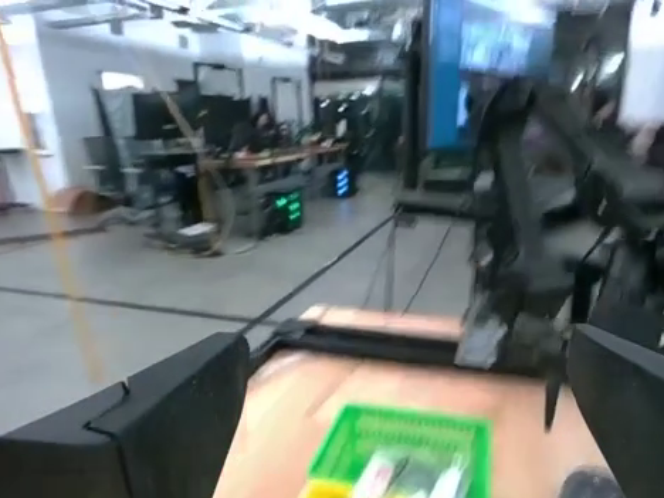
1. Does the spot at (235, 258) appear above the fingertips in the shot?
yes
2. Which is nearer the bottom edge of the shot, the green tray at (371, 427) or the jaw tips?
the green tray at (371, 427)
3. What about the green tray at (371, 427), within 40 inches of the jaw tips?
yes
